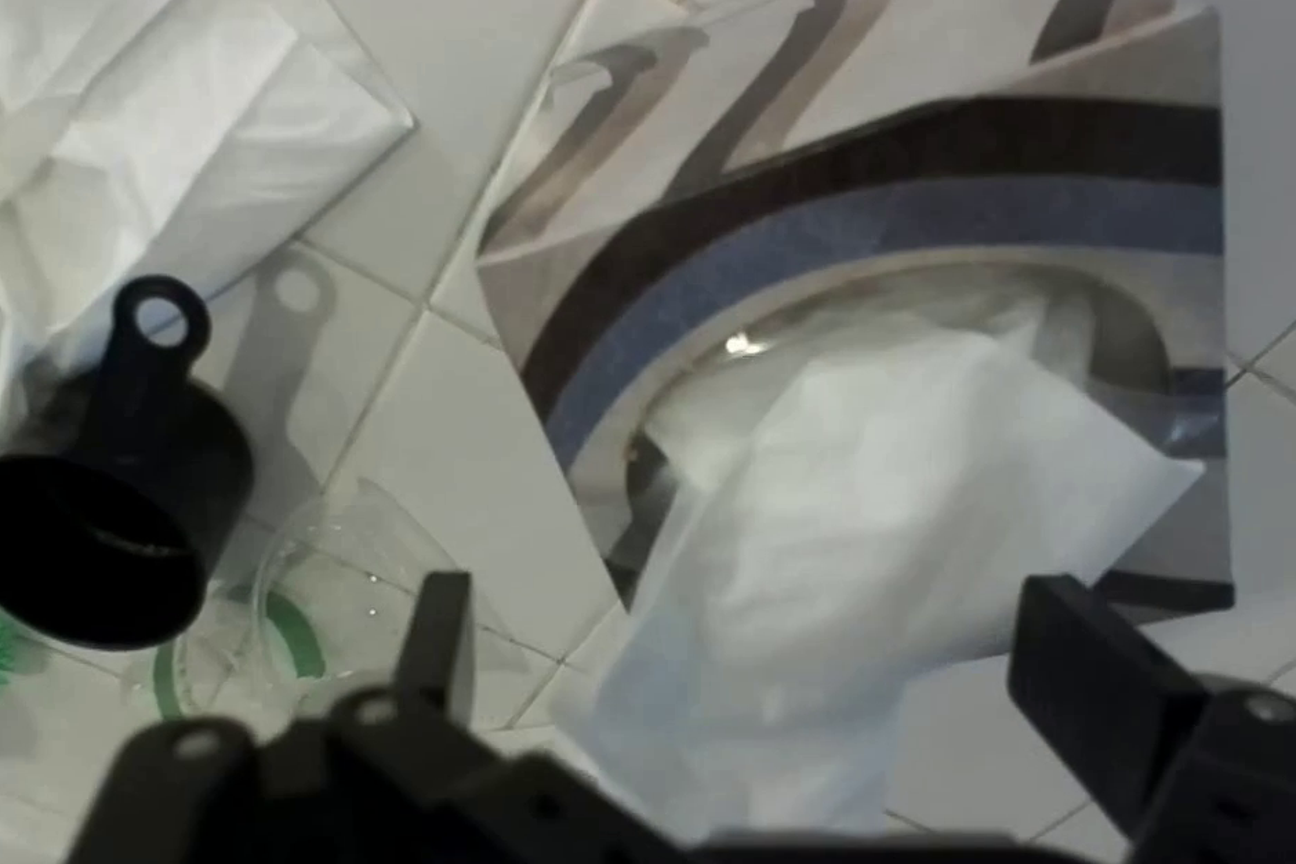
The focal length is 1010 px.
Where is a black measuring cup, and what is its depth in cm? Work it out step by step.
Pixel: (97, 512)
Edges: (20, 620), (209, 391)
Size in the image = √((209 − 20)² + (620 − 391)²) = 297 px
True size ≈ 9.5 cm
Depth = focal length × true size ÷ size in the image = 1010 × 9.5 ÷ 297 = 32.3 cm
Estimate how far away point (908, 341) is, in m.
0.163
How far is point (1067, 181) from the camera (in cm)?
14.9
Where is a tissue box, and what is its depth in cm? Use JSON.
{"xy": [791, 151], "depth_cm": 15.3}
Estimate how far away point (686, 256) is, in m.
0.160
